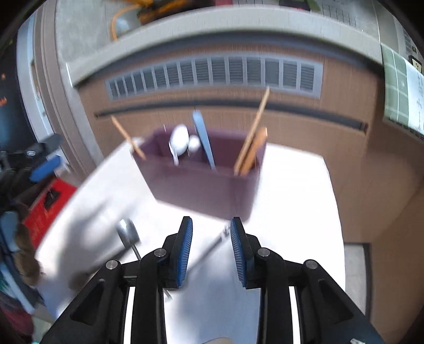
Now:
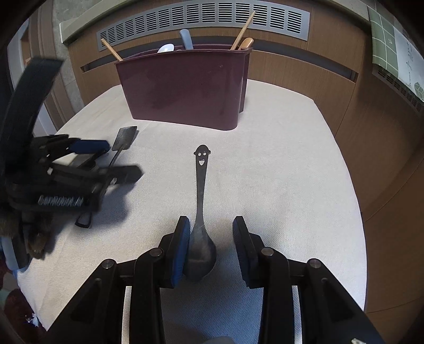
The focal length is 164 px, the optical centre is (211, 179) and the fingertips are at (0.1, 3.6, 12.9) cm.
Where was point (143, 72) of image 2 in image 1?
[159, 167]
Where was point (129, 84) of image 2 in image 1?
[146, 170]
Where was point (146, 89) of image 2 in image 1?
[165, 179]
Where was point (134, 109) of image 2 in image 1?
[154, 190]
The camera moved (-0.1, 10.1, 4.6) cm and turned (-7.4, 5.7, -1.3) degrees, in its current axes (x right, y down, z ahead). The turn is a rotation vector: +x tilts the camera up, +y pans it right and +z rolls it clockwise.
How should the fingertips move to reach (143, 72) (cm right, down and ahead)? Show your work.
Same point in image 1: (159, 167)
Lens distortion: too large to triangulate
Estimated depth ≈ 16.4 cm
Right of the camera ≈ -8.7 cm
Down from the camera ≈ -13.9 cm
Offset = (right, down, depth) - fingertips = (-8.7, -13.9, 16.4) - (0.1, 3.6, 12.9) = (-8.8, -17.5, 3.5) cm
Between the fingers? no
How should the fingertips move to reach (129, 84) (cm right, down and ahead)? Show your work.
Same point in image 1: (146, 170)
Lens distortion: too large to triangulate
Estimated depth ≈ 18.5 cm
Right of the camera ≈ -11.8 cm
Down from the camera ≈ -13.7 cm
Offset = (right, down, depth) - fingertips = (-11.8, -13.7, 18.5) - (0.1, 3.6, 12.9) = (-11.9, -17.3, 5.6) cm
Between the fingers? no
